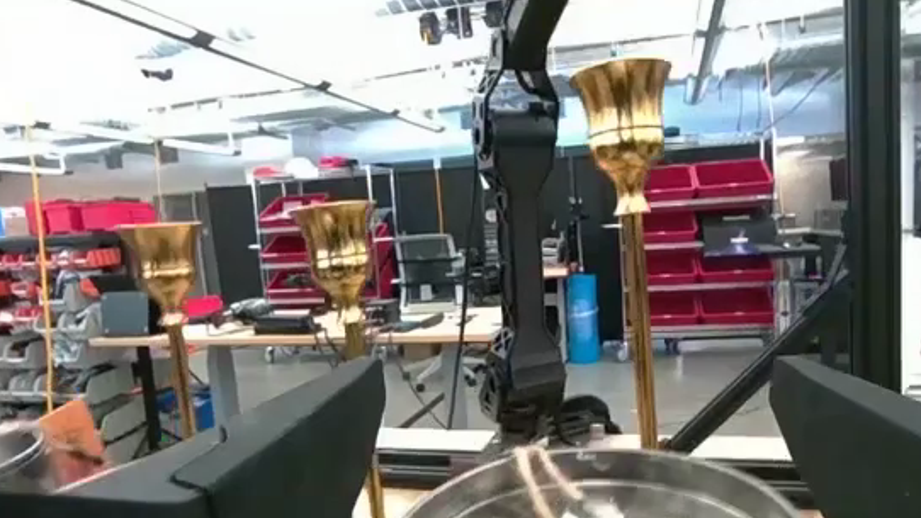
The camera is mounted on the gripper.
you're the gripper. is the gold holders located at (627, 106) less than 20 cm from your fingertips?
Yes
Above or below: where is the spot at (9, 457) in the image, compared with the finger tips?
Below
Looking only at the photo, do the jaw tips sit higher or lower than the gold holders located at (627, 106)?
Lower
